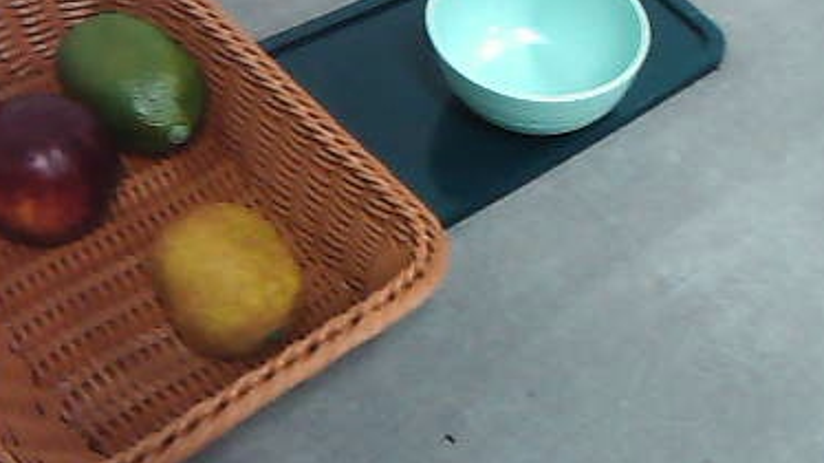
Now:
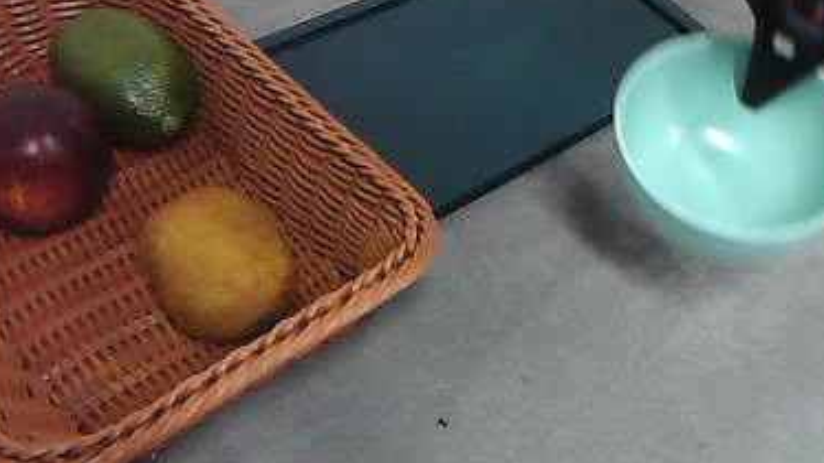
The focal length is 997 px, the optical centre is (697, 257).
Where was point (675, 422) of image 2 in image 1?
[681, 439]
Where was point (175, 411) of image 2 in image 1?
[186, 437]
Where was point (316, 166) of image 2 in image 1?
[325, 179]
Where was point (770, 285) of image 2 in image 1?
[778, 297]
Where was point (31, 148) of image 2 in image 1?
[39, 162]
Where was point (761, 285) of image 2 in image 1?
[769, 297]
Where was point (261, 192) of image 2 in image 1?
[269, 201]
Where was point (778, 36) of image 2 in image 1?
moved
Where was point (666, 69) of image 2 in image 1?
moved
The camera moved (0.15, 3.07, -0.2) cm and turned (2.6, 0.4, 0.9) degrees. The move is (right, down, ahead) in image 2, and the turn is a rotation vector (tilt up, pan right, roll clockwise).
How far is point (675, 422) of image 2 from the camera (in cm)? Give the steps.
Match in image 1: (681, 439)
Lens distortion: small
With the camera's turn undone = (681, 439) rotated by (-2.6, -0.4, -0.9) degrees = (677, 486)
Shift in y = 486 - 422 = 64 px
Pixels from centre = 486 - 257 = 229 px
Depth = (focal length × move down - pixels from centre × move ahead) / shift = (997 × 3.07 - 229 × (-0.2)) / 64 = (3060.79 - (-45.8)) / 64 = 3106.59 / 64 = 48.5 cm
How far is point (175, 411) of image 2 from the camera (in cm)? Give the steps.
Match in image 1: (186, 437)
Lens distortion: small
With the camera's turn undone = (186, 437) rotated by (-2.6, -0.4, -0.9) degrees = (176, 493)
Shift in y = 493 - 411 = 82 px
Pixels from centre = 493 - 257 = 236 px
Depth = (focal length × move down - pixels from centre × move ahead) / shift = (997 × 3.07 - 236 × (-0.2)) / 82 = (3060.79 - (-47.2)) / 82 = 3107.99 / 82 = 37.9 cm
